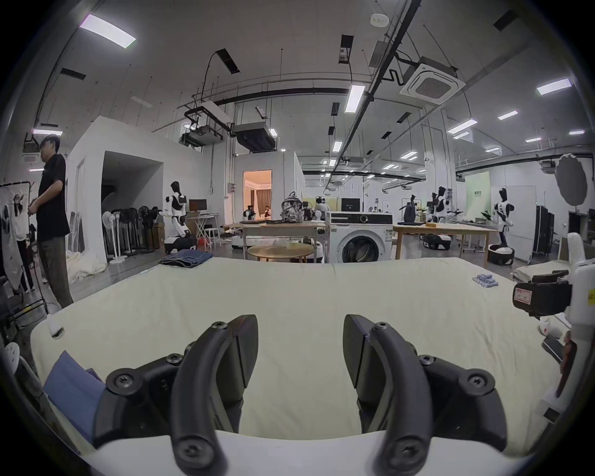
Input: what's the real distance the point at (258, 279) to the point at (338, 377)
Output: roughly 0.55 meters
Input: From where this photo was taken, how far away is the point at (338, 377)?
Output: roughly 0.27 meters
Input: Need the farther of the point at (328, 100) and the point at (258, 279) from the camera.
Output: the point at (328, 100)
